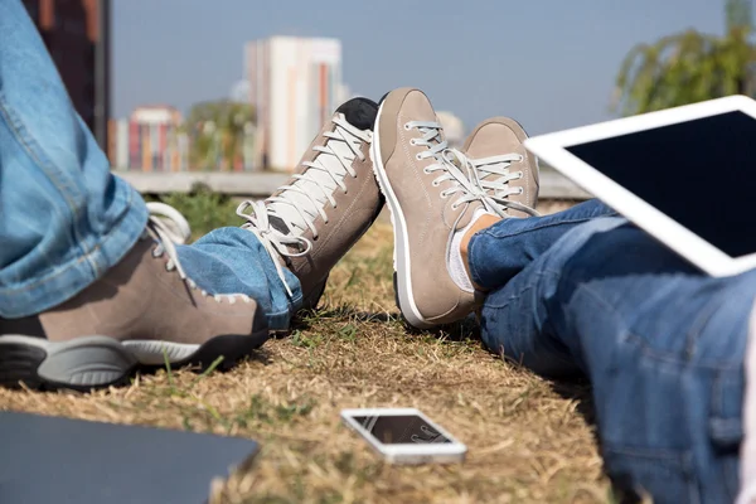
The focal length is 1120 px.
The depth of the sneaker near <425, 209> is 1230 millimetres.
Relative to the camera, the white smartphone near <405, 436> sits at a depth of 900 millimetres.
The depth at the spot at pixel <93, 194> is 898 millimetres.
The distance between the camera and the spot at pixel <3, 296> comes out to 911 millimetres.
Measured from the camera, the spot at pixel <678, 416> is 793 millimetres away.
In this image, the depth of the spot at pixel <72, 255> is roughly 909 millimetres.
